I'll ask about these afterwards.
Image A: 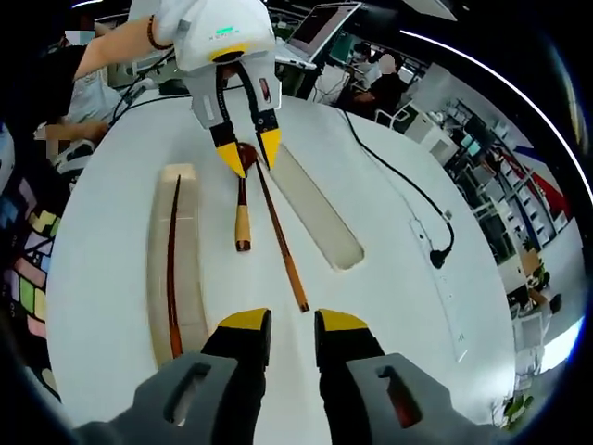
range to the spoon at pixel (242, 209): 21 cm.
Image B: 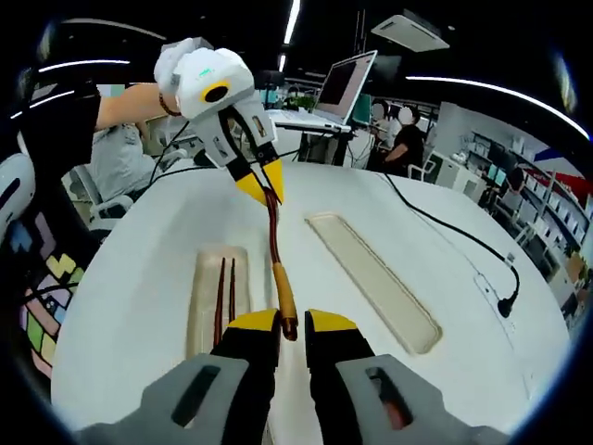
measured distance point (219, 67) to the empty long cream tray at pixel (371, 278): 26 cm.
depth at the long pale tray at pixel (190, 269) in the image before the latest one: 16 cm.
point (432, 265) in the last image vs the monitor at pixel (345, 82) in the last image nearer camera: Point (432, 265) in the last image.
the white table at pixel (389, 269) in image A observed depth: 24 cm.
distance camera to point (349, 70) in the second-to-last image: 137 cm.
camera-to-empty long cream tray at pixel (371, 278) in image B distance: 21 cm.
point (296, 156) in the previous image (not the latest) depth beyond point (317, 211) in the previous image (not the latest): 6 cm.
